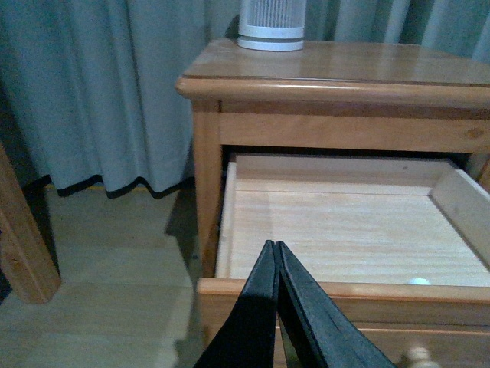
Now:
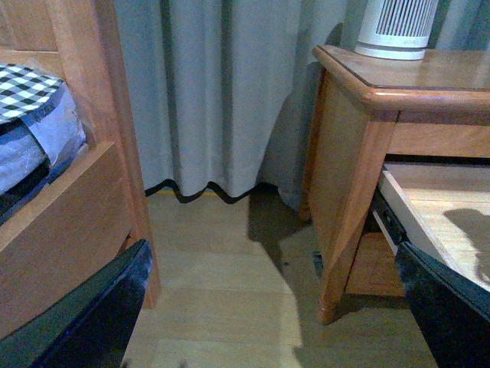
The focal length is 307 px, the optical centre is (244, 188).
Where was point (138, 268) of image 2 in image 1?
on the gripper
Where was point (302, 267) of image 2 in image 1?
hidden
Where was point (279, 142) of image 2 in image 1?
hidden
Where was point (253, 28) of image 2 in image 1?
hidden
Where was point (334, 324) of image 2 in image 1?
hidden
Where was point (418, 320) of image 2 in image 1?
on the gripper
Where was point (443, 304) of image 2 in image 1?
on the gripper
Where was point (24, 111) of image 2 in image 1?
out of view
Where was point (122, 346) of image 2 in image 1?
on the gripper
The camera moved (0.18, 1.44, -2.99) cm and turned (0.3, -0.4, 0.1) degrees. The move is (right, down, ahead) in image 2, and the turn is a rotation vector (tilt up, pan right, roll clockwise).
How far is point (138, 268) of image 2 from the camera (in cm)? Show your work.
Match in image 1: it moves with the camera, so can't triangulate
Depth by eye ≈ 9.0 cm
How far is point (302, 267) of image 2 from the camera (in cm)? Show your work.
Match in image 1: hidden, so can't triangulate
Depth by eye ≈ 77.4 cm
